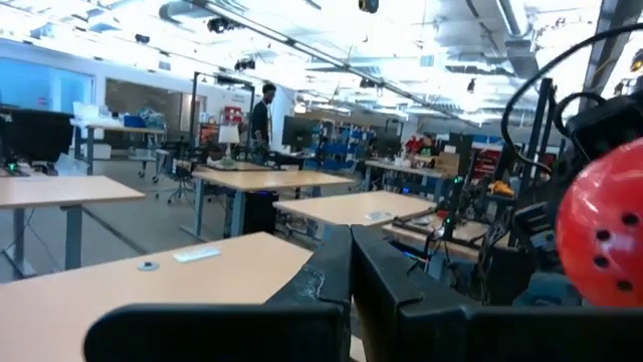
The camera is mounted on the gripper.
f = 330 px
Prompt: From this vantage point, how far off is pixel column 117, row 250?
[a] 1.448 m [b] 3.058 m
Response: b

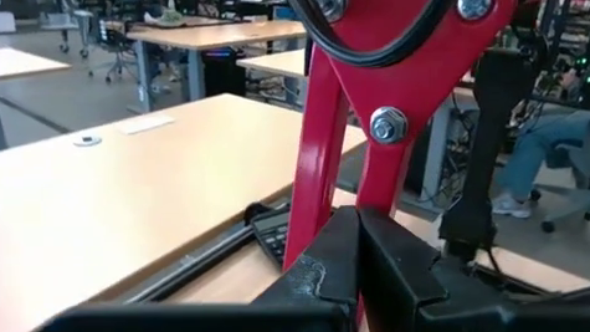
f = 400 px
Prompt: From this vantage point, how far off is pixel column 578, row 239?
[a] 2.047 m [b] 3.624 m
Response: a

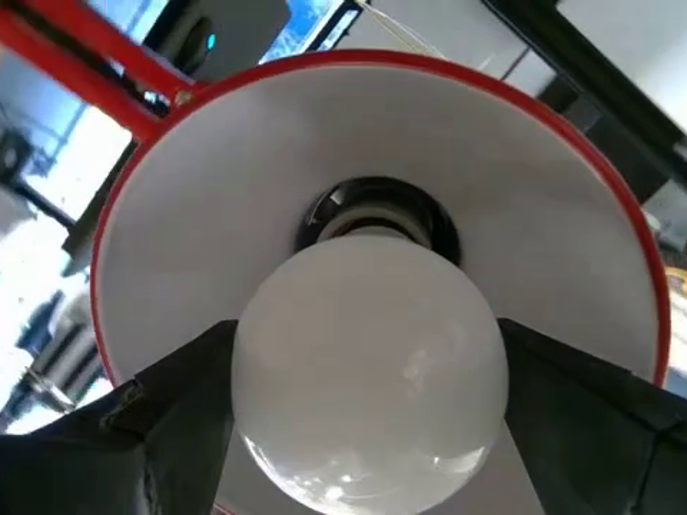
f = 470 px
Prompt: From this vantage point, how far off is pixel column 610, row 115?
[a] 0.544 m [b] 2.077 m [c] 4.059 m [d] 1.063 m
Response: a

